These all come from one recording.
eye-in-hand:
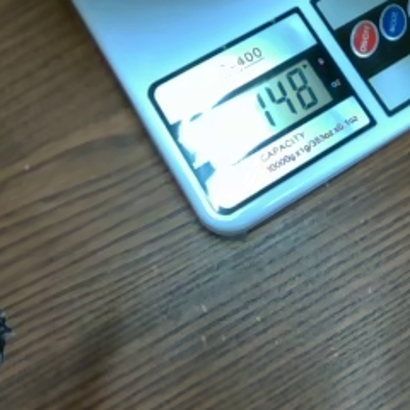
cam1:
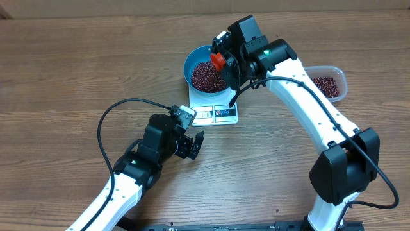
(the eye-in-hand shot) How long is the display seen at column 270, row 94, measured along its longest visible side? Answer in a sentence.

Based on the photo, the length of the display seen at column 270, row 94 is estimated at 0.056 m.

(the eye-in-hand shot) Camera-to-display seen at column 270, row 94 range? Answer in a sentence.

The distance from the camera to the display seen at column 270, row 94 comes out to 0.208 m.

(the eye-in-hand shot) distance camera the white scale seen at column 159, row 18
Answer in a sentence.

The camera sees the white scale seen at column 159, row 18 at a depth of 0.215 m.

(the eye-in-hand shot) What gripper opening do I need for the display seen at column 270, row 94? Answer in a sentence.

The true width of the display seen at column 270, row 94 is 0.021 m.

